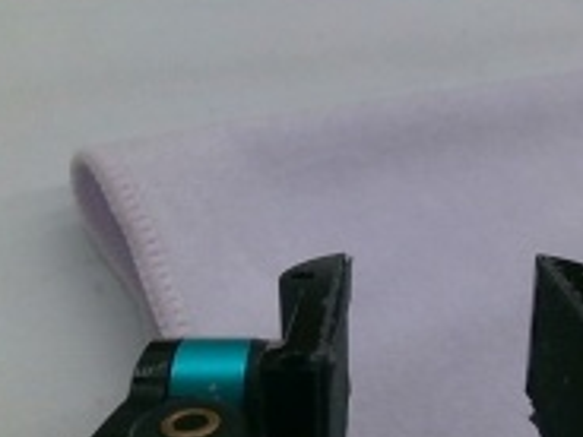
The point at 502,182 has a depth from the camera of 22.9 cm.
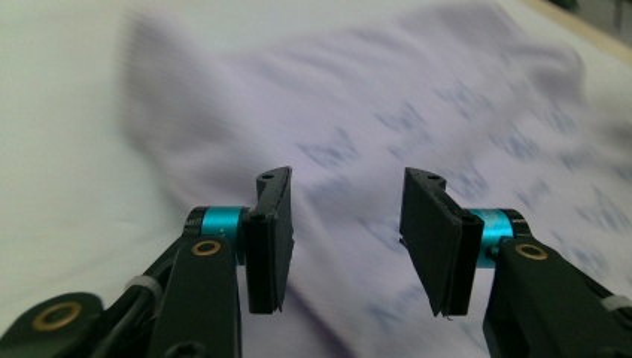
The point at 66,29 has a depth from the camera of 20.2 cm.
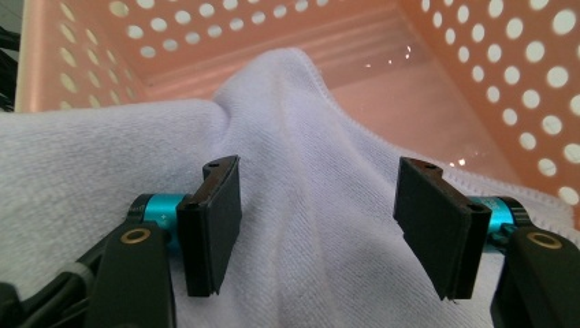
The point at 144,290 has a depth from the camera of 5.2 cm.
